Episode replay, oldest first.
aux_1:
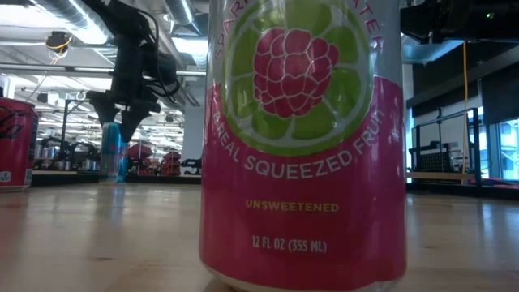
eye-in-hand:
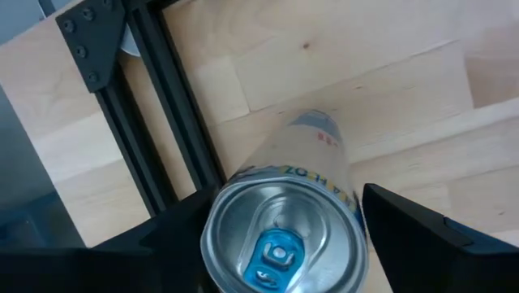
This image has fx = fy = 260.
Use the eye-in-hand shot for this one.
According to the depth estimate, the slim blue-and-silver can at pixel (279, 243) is 92 mm from the camera.
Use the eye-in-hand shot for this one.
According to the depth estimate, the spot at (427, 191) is 200 mm from the camera.
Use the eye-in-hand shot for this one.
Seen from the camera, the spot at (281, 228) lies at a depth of 93 mm.
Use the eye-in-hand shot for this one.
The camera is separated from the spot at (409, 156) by 197 mm.
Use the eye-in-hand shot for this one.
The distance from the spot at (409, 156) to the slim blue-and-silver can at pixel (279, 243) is 151 mm.
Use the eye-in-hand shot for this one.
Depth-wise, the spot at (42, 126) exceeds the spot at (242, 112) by 51 mm.
